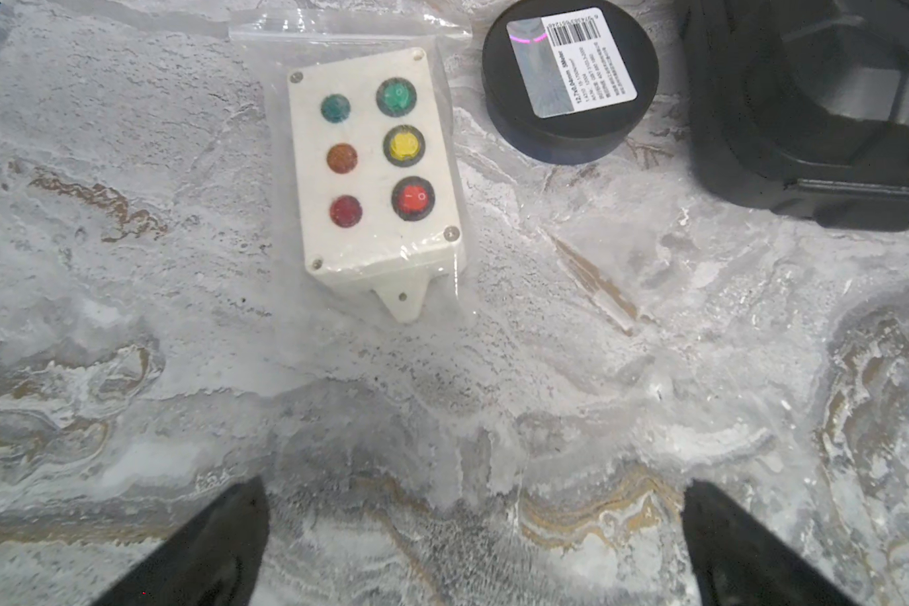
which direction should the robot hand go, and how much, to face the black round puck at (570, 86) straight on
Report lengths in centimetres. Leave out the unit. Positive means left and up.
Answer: [-4.4, +6.2]
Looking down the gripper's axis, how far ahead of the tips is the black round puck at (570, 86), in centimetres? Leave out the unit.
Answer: 15.3
